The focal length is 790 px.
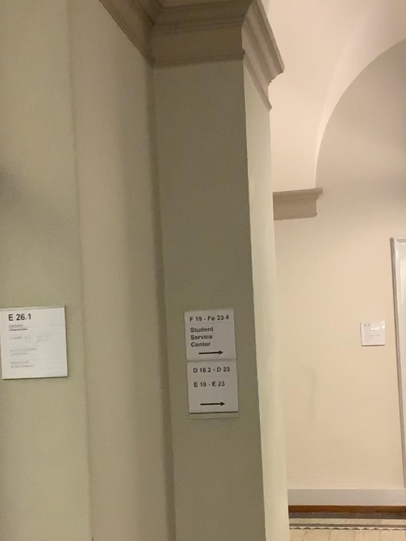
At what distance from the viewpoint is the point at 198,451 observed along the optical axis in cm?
318

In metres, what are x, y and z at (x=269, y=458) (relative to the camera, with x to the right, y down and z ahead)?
(0.28, 0.79, 3.25)

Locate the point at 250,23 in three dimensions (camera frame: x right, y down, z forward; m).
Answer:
(0.20, -1.06, 3.47)

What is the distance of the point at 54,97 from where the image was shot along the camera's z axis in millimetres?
2397

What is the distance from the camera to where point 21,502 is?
2.32 metres

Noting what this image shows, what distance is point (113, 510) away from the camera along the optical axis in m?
2.47

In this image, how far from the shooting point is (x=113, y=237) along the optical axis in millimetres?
2658

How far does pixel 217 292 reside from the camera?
3231 mm

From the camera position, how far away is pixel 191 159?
10.8 feet

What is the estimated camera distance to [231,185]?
324 cm

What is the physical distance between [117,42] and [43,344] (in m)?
1.17

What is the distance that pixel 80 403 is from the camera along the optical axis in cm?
235

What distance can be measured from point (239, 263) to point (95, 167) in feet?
2.95

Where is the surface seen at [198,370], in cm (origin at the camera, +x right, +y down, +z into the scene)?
(-2, 41, 319)
